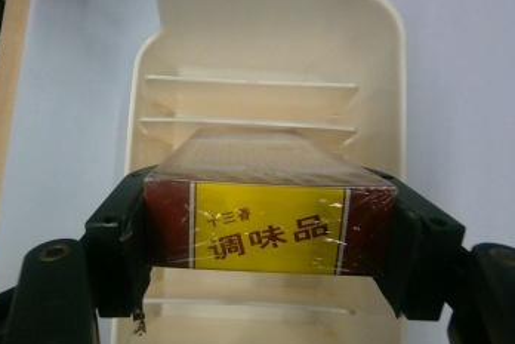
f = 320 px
Q: Does the yellow end label at (267, 227) span more than 30 mm in width?
A: No.
Q: where is the red-and-yellow shrink-wrapped box at (262, 205) relative to the yellow end label at (267, 227) in camera left/right, up/down, forward/back terms?
A: Left: 1 mm, then up: 5 mm, then back: 0 mm.
